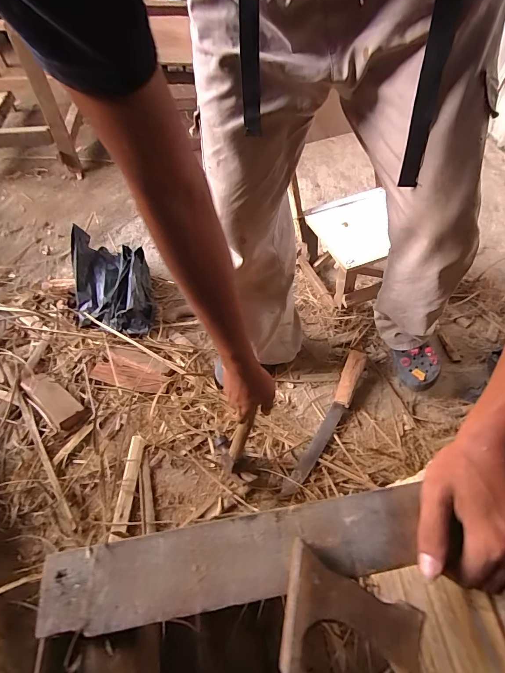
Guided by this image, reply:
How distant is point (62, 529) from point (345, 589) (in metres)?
0.66

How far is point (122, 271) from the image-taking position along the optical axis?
3.360 ft

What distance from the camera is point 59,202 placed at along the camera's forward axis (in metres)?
1.41

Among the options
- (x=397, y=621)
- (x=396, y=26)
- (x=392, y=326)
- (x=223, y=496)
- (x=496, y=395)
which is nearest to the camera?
(x=397, y=621)

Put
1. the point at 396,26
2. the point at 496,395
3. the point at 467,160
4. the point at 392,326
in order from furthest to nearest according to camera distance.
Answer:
the point at 392,326 > the point at 467,160 > the point at 396,26 > the point at 496,395

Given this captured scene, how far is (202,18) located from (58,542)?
898 millimetres

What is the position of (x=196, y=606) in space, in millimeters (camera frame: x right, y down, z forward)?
(-41, 199, 263)

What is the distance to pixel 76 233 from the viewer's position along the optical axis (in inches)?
41.32

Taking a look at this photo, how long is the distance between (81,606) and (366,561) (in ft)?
0.71

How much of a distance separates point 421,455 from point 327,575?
0.60 meters

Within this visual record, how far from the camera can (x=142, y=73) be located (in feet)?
0.79

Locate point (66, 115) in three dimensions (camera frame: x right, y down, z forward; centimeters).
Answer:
(-84.4, -100.8, 155.7)

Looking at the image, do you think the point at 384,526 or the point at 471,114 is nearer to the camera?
the point at 384,526

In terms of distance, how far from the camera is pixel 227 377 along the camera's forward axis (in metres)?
0.52

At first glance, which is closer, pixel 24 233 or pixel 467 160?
pixel 467 160

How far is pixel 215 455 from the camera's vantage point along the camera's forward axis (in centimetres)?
77.9

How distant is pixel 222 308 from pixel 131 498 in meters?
0.53

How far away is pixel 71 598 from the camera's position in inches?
10.58

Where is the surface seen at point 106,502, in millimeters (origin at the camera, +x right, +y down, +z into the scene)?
(-293, 335, 718)

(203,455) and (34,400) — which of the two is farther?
(34,400)

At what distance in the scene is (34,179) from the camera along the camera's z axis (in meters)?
1.50

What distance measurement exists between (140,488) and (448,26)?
873 mm

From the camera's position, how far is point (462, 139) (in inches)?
15.87
